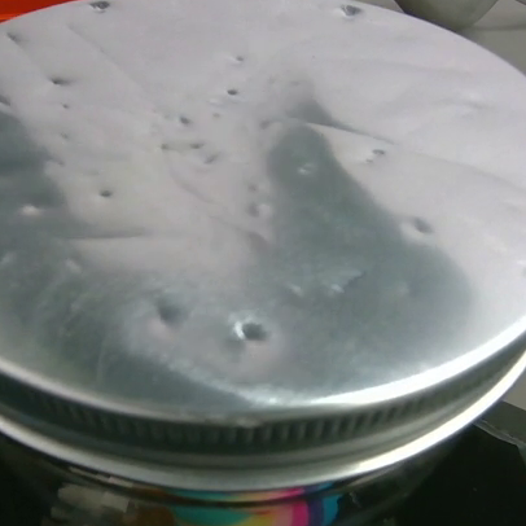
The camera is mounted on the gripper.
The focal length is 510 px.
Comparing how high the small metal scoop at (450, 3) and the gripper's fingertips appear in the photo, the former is higher.
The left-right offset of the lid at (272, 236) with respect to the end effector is 0.2 in right.
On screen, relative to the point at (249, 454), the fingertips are higher.
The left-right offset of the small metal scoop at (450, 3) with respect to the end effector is 5.4 in right.
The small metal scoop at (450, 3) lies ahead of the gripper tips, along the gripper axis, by 9.5 in.
